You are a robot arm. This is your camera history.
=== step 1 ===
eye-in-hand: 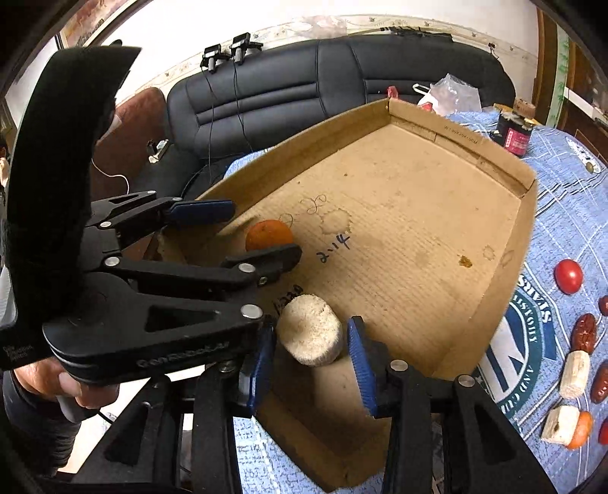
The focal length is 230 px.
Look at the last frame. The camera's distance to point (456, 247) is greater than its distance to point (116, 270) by 0.08 metres.
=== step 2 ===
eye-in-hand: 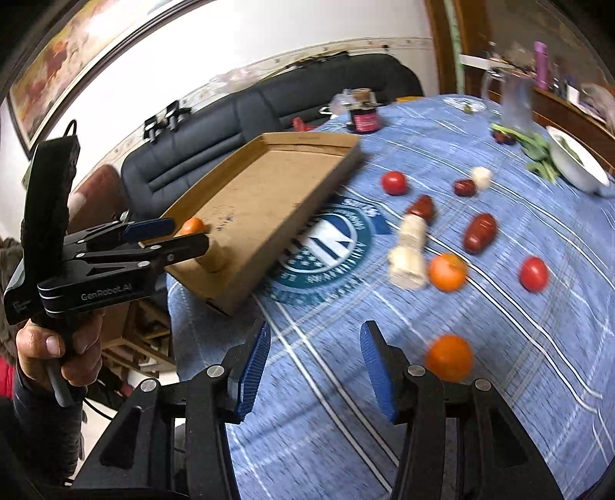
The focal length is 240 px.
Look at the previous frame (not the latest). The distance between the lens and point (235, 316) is 0.08 metres.
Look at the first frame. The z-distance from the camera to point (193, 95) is 0.83 metres.
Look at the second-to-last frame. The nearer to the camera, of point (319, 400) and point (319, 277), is point (319, 400).
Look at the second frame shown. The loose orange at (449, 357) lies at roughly 0.12 metres from the camera.
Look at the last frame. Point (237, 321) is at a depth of 0.21 metres.
